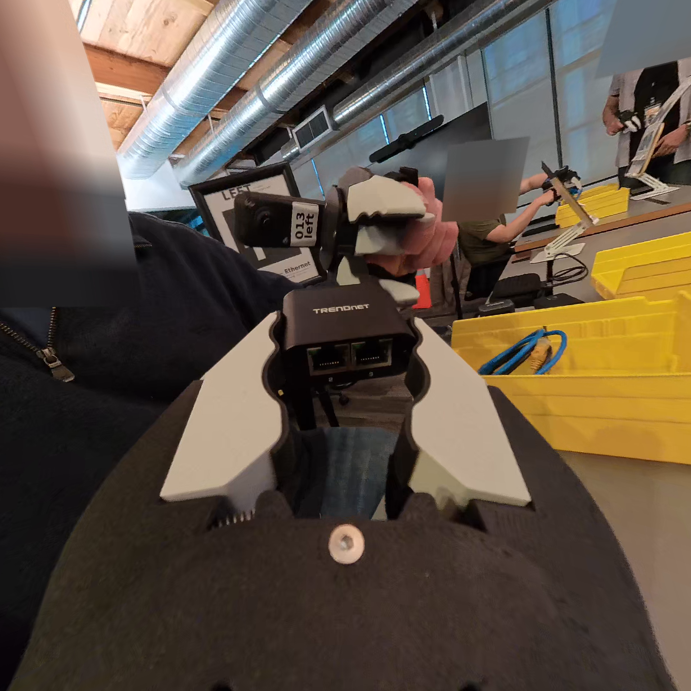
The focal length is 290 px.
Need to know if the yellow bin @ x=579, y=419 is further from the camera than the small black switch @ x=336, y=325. yep
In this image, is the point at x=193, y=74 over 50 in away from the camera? yep
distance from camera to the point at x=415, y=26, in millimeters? about 3513 mm
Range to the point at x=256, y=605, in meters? about 0.043 m
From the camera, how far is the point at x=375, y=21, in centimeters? about 261.2 cm
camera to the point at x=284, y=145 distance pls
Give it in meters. about 4.678 m
